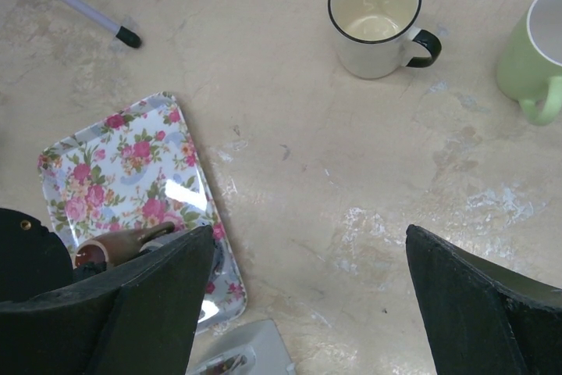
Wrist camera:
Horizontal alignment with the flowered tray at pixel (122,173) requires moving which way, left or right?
Left.
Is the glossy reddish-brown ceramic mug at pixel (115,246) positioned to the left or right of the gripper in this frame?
Left.
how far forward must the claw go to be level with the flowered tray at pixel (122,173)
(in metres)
0.235 metres.
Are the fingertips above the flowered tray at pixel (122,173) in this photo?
No.
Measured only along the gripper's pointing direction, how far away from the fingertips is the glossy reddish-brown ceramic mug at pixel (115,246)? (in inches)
4.3 inches.
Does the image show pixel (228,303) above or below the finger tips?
Below.
